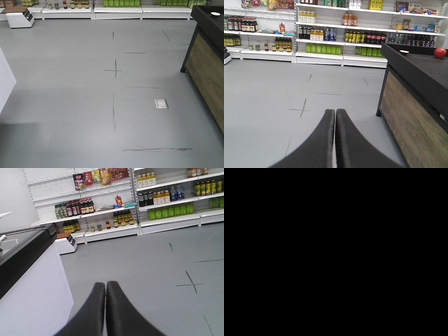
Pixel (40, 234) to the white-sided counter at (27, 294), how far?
0.30 metres.
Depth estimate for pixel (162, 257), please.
2.35 metres.
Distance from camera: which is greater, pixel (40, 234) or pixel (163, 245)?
Pixel (163, 245).
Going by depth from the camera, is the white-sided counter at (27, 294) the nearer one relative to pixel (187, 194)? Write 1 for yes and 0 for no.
1
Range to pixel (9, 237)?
0.99 metres.
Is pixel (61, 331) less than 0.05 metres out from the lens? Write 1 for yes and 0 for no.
0
